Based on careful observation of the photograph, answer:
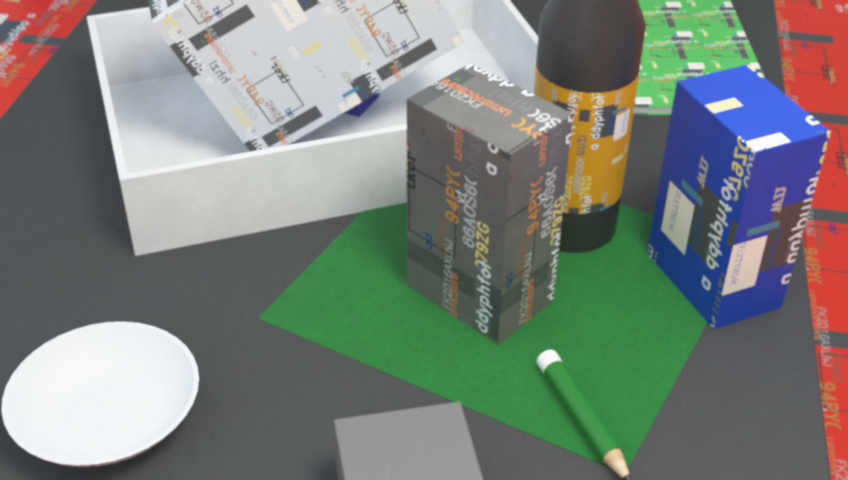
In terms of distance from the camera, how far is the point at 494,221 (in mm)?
770

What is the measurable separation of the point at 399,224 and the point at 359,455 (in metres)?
0.292

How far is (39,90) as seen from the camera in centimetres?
109.4

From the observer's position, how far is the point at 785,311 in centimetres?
86.6

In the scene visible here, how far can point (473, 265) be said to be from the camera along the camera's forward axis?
0.810 m

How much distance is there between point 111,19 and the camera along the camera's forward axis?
3.459ft

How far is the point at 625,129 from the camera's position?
0.856 m

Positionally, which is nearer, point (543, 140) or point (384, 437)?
point (384, 437)

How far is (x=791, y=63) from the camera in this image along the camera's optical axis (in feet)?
7.714

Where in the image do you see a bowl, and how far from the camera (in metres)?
[100, 394], 0.793 metres

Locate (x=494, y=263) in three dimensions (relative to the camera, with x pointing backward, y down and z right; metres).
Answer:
(-0.792, 0.016, 0.048)

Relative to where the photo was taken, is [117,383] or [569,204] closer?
[117,383]

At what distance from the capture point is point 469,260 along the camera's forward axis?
810mm

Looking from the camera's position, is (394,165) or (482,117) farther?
(394,165)

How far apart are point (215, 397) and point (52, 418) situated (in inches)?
4.27

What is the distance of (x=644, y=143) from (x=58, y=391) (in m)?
0.544

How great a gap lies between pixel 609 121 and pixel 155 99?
0.457m

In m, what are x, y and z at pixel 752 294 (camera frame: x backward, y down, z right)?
(-0.841, 0.040, 0.240)
